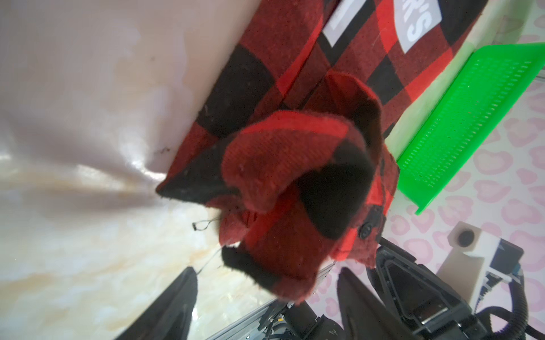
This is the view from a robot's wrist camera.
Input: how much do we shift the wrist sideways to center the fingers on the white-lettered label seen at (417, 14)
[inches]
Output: right: 4.0
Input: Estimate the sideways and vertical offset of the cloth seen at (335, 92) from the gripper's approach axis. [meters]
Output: right: 0.044, up: 0.075
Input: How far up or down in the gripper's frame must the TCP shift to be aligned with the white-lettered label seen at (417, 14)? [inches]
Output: up: 4.6
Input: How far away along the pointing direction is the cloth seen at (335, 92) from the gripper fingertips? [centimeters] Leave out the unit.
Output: 6.1
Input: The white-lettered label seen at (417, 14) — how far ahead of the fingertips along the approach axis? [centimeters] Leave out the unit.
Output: 9.4
